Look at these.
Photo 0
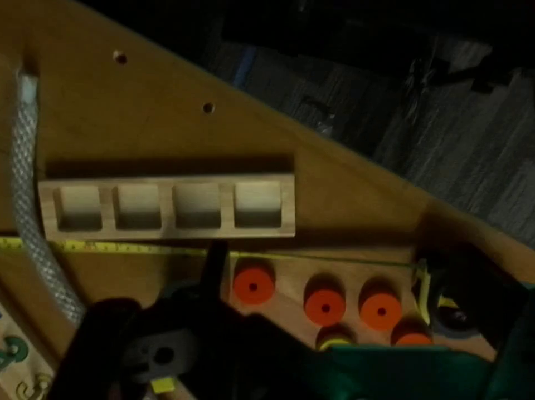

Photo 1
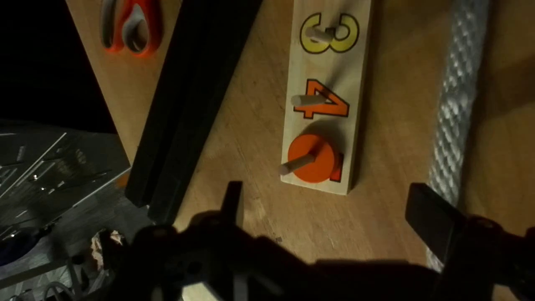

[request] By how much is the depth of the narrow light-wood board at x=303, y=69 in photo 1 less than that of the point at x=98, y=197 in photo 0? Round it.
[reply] 5 inches
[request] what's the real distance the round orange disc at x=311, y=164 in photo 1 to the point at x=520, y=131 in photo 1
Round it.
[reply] around 5 inches
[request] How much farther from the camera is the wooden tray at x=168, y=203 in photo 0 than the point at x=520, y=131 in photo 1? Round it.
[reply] 7 inches
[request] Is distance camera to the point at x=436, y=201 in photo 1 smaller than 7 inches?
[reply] yes
